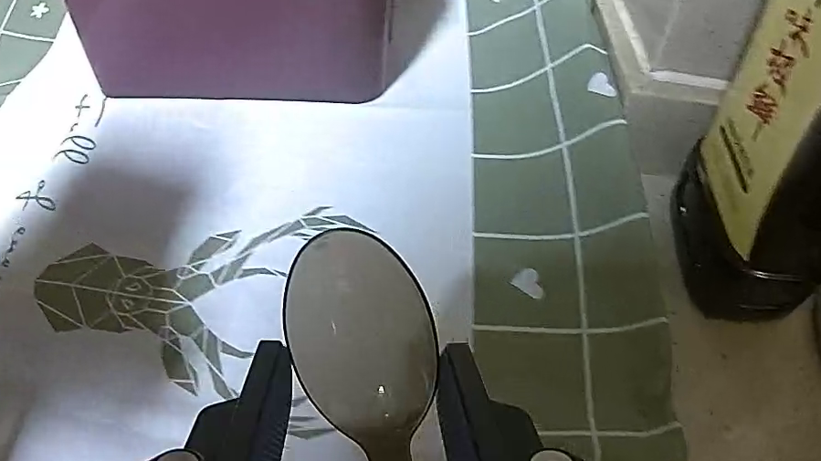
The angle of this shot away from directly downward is 36 degrees.
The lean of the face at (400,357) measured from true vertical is 71 degrees.
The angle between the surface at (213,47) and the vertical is 1 degree.
